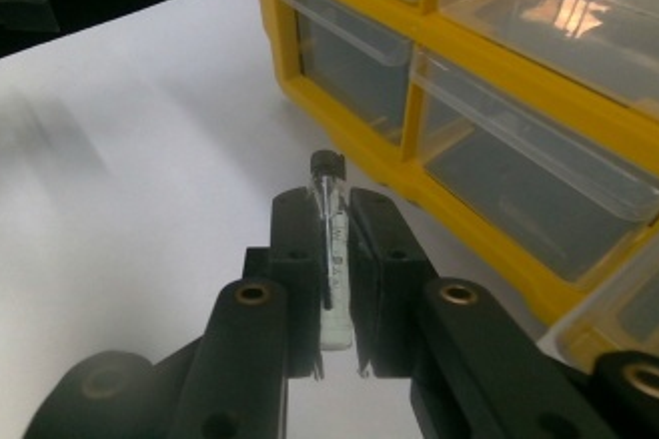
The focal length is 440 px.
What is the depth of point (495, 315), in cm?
6.4
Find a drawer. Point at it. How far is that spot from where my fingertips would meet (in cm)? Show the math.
Where the fingertips would meet: at (323, 231), depth ≈ 11.2 cm
Drawer: at (545, 203), depth ≈ 19.6 cm
Forward = object depth − fingertip depth = 19.6 − 11.2 = 8.4 cm
Right of the fingertips ≈ 10.7 cm
Down from the fingertips ≈ -0.7 cm
Straight-line distance = √(forward² + right² + down²) = √(8.4² + 10.7² + (-0.7)²) = 13.6 cm
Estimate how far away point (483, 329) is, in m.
0.061
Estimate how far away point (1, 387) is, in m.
0.229
